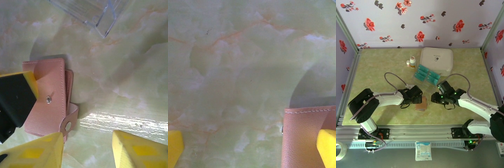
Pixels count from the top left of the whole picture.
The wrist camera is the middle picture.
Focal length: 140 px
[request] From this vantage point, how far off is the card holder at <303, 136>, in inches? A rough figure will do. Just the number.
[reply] 4
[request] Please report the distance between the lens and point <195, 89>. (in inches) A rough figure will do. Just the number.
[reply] 4
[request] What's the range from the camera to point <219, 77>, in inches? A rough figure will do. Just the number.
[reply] 4
